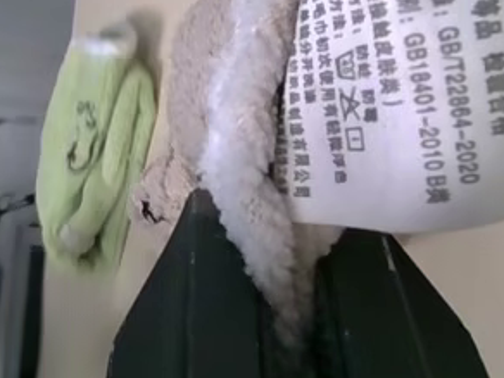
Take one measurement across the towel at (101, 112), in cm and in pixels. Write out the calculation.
Actual size: about 16.7 cm
Edges: (64, 263), (124, 23)
Size in pixels = sqrt((124 - 64)^2 + (263 - 23)^2) = 247 px
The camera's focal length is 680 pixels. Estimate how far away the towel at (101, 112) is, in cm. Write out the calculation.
Depth = focal length * actual size / size in pixels = 680 * 16.7 / 247 = 46.0 cm
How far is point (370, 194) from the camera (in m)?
0.07
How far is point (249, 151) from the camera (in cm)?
6.8
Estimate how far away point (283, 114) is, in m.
0.07
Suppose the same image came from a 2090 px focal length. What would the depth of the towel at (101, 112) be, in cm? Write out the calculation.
Depth = focal length * actual size / size in pixels = 2090 * 16.7 / 247 = 141.3 cm
